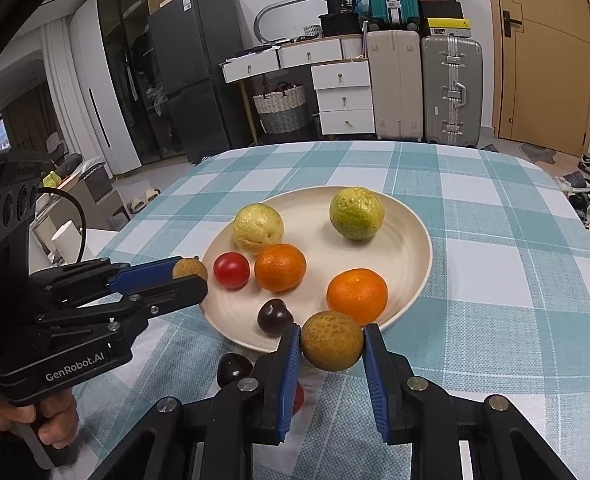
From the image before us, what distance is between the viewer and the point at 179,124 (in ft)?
8.443

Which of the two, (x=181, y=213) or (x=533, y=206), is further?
(x=181, y=213)

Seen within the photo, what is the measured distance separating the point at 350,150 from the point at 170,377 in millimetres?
429

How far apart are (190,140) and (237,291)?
287.1 centimetres

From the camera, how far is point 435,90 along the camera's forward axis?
1.434 metres

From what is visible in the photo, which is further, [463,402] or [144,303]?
[144,303]

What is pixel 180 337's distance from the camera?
0.209 m

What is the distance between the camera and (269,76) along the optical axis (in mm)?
2260

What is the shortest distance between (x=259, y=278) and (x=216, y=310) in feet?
0.140

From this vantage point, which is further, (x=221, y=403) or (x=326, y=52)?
(x=326, y=52)

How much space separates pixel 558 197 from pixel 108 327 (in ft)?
1.608

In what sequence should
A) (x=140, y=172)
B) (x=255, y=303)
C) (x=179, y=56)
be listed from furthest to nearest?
(x=140, y=172) → (x=179, y=56) → (x=255, y=303)

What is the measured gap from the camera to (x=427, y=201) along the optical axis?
288 mm

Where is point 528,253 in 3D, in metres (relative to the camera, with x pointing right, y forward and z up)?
(0.222, 0.190, -0.008)

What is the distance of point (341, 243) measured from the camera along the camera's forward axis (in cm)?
25.2

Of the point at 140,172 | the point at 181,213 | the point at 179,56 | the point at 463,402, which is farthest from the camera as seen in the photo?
the point at 140,172

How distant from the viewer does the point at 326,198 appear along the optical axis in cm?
30.0

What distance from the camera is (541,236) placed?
7.93 inches

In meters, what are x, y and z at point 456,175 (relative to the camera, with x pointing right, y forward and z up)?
(0.225, 0.330, 0.098)

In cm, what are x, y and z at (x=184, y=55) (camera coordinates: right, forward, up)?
(-110.7, 199.3, 175.7)

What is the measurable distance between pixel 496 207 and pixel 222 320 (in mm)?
314

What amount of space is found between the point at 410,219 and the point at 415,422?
199mm

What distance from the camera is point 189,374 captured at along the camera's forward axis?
17.9 centimetres
